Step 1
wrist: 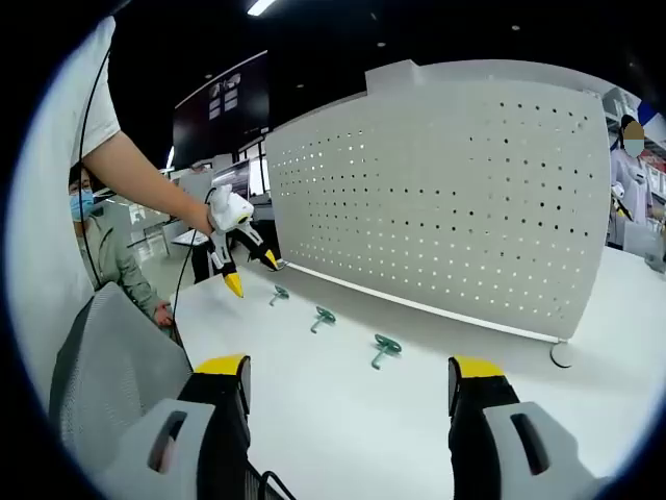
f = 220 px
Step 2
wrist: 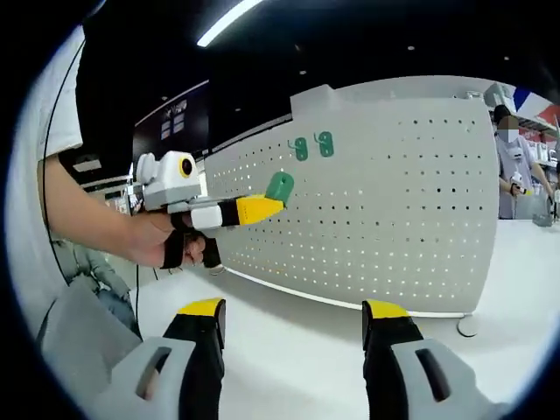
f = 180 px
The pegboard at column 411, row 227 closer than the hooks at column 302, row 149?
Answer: Yes
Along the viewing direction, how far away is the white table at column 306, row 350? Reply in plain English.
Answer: That's 9.4 inches.
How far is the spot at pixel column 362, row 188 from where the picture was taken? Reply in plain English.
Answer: Close to 11.1 inches.
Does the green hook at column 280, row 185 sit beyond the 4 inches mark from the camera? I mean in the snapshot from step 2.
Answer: Yes
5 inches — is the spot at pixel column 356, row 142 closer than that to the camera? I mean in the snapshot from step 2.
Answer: No
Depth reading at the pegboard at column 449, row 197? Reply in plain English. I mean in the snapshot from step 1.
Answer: 11.1 inches.
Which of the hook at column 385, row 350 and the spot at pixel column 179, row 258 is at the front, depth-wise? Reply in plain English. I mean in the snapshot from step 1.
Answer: That would be the hook at column 385, row 350.
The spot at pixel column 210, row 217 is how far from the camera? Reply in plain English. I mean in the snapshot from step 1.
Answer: It's roughly 13.9 inches from the lens.
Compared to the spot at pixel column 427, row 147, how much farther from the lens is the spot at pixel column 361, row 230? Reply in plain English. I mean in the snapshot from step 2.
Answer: Around 3.6 inches deeper.
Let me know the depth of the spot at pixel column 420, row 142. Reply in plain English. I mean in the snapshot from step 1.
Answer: Estimated at 10.9 inches.
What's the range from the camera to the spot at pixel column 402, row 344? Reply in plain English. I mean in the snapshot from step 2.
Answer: I'd estimate 2.0 inches.
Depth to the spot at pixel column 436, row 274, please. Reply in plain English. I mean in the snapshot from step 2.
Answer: Looks like 8.9 inches.
